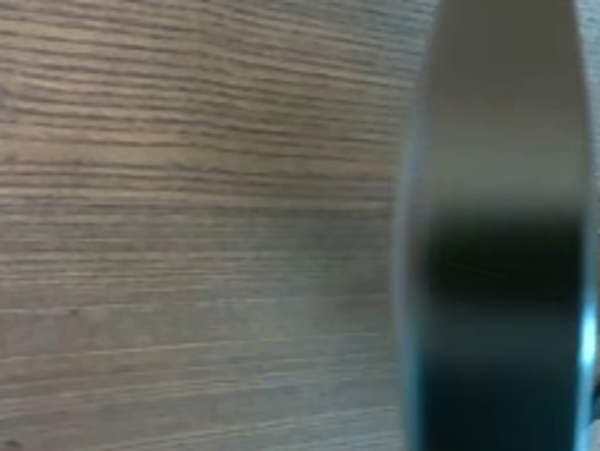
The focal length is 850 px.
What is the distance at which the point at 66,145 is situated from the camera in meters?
0.210

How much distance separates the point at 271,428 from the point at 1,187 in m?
0.118

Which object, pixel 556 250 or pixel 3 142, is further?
pixel 3 142

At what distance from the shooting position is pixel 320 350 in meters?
0.272

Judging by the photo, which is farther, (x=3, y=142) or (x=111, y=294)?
(x=111, y=294)

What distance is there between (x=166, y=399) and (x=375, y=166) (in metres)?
0.091

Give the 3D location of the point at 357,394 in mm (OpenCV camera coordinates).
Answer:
(20, 57, 290)

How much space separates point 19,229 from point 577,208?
0.187 meters

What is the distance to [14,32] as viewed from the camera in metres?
0.194

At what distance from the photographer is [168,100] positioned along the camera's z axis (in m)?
0.212

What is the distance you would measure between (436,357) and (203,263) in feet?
0.628

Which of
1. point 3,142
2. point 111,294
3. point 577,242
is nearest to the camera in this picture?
point 577,242

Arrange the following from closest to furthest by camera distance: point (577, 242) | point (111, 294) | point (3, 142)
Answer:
1. point (577, 242)
2. point (3, 142)
3. point (111, 294)

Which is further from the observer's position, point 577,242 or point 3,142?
point 3,142

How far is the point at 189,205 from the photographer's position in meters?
0.229

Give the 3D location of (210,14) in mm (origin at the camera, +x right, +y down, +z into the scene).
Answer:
(-19, -48, 204)

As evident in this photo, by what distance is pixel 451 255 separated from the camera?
49 millimetres

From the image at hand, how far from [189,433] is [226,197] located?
82 mm

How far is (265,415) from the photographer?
10.99 inches

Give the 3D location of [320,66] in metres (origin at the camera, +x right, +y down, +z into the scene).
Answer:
(0.006, -0.040, 0.219)

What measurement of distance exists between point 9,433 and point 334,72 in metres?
0.128

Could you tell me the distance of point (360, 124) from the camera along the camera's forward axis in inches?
9.14

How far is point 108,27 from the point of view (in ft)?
0.652
